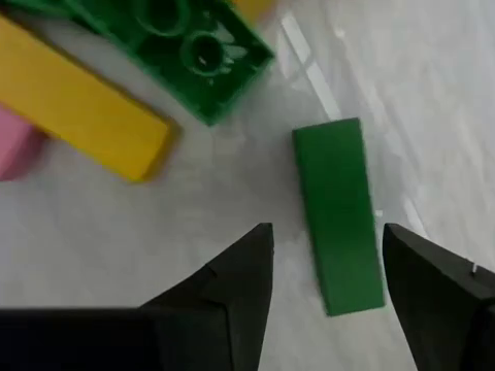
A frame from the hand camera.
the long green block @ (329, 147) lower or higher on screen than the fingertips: higher
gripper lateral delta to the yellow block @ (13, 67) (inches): left: 3.9
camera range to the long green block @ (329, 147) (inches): 4.7
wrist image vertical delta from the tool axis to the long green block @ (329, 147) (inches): up: 1.0
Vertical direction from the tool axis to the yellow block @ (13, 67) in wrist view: up
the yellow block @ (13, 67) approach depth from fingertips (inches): 0.7
